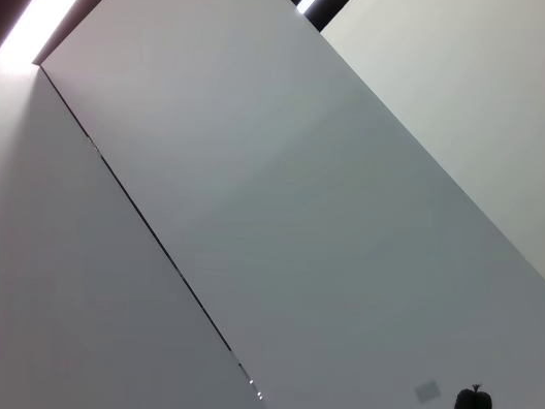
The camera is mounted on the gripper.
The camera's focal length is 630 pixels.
[request] Where along the depth axis is point (353, 350), counting from the camera? A rough figure will do.
[reply] approx. 823 millimetres
[request] Where along the depth axis is point (157, 378), counting from the camera? A rough figure will do.
[reply] approx. 766 millimetres
[request] Where along the depth axis is point (458, 222), counting from the camera? A rough figure will do.
[reply] approx. 799 millimetres
[request] Where along the depth axis is point (22, 265), counting from the camera? A rough figure will do.
[reply] approx. 756 millimetres
[request] Where along the depth axis is point (224, 216), counting from the camera? A rough figure will do.
[reply] approx. 923 millimetres
